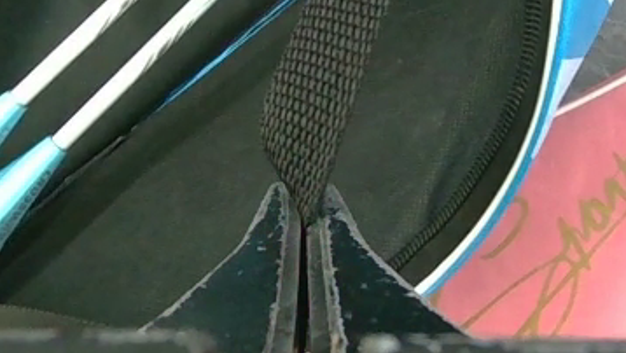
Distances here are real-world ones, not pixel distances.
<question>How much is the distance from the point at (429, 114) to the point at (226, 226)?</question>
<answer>101 millimeters</answer>
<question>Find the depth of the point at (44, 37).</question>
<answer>326 millimeters</answer>
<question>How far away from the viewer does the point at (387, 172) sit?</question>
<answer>329 millimeters</answer>
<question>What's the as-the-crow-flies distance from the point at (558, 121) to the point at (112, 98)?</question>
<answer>199 millimeters</answer>
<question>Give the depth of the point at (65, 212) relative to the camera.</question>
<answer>309 millimeters</answer>
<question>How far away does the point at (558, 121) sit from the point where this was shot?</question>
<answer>348 millimeters</answer>
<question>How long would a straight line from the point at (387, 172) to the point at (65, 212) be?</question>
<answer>135 millimeters</answer>
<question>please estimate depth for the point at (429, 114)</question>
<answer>332 millimeters</answer>
